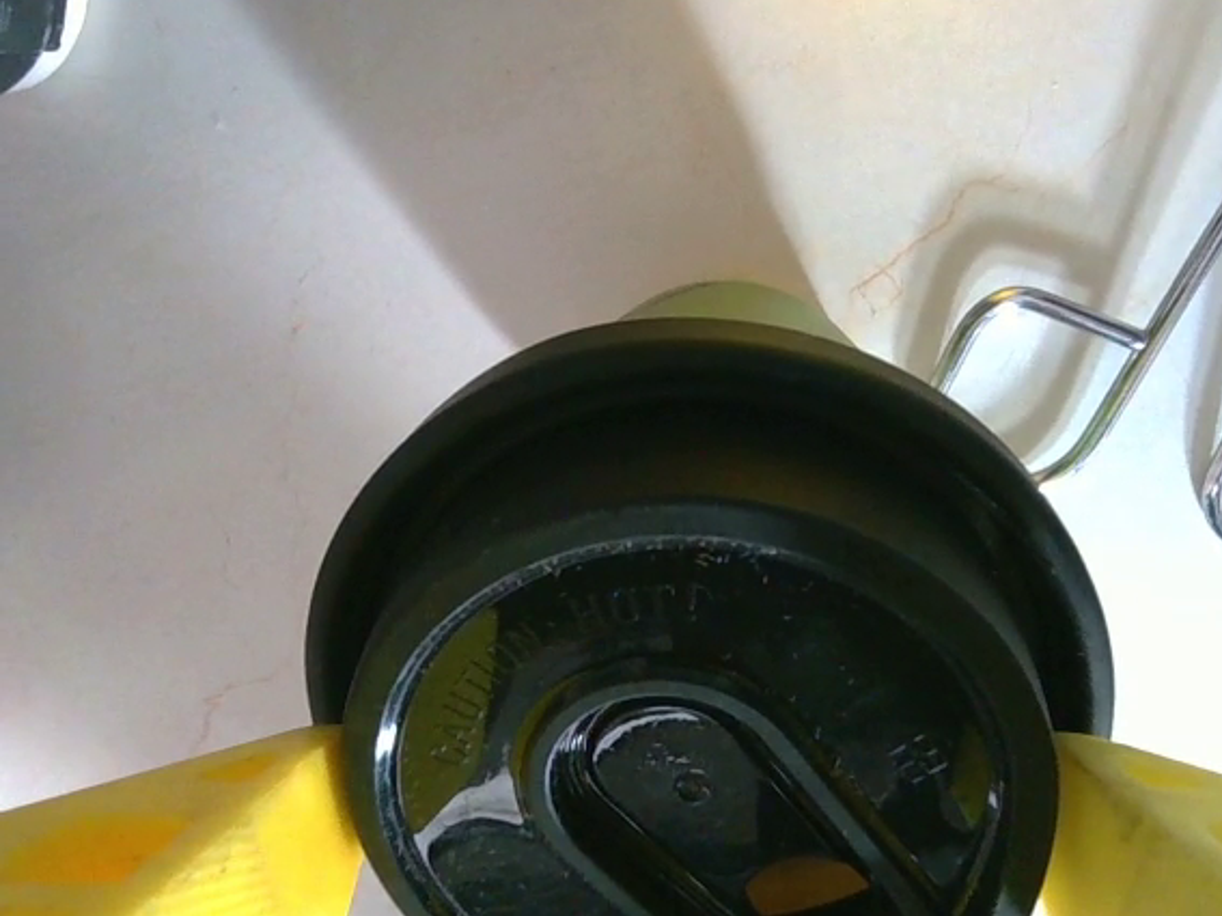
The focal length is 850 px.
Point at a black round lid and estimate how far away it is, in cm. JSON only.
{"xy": [705, 641], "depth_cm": 7.9}
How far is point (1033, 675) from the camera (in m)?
0.077
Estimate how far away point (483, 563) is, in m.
0.074
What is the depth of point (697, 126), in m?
0.172
